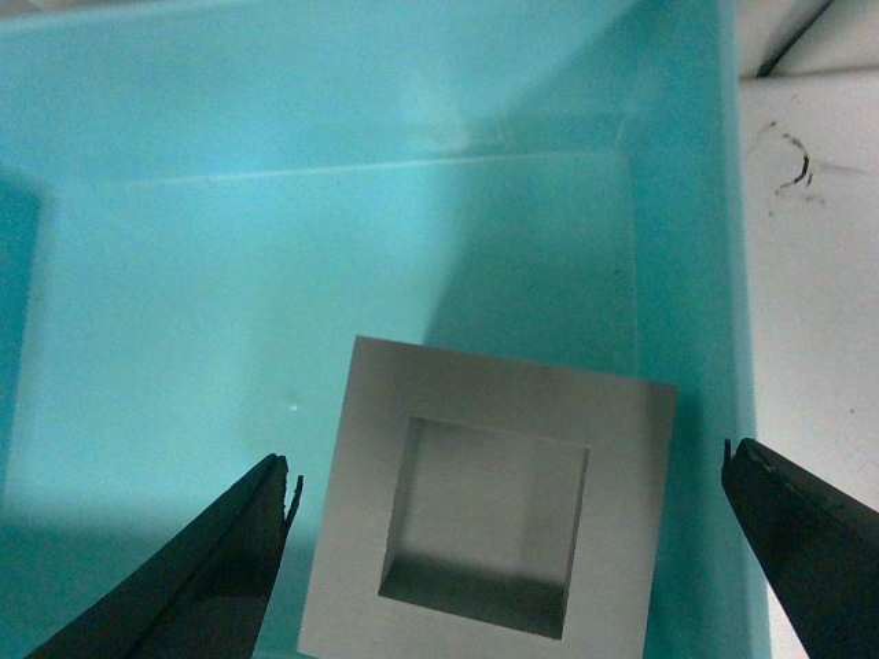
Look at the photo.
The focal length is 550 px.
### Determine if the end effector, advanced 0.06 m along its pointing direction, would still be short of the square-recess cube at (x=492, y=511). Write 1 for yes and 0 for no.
0

